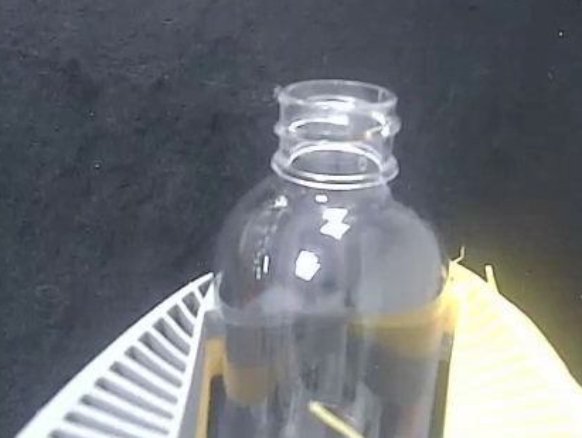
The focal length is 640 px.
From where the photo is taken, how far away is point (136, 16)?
0.326m

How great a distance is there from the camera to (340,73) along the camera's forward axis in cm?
32.4

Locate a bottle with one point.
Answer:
[332, 194]

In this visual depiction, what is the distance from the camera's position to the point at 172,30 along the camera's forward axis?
0.324m

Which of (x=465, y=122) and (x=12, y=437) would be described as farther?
(x=465, y=122)

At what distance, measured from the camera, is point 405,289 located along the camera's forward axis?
0.105m

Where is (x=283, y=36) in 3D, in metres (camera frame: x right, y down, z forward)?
(-0.004, -0.095, 0.333)

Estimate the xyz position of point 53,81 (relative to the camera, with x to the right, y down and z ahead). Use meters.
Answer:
(-0.107, -0.062, 0.296)

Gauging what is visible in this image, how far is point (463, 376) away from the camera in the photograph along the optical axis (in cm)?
9.9

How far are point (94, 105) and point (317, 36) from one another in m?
0.120

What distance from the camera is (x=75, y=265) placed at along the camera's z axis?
0.250 metres

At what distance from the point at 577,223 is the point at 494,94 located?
82 mm

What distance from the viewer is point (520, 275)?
272 millimetres

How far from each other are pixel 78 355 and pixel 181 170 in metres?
0.087

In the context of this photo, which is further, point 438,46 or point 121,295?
point 438,46

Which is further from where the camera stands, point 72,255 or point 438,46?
point 438,46

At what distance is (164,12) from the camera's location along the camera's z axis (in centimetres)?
33.0

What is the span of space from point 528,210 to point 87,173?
196mm
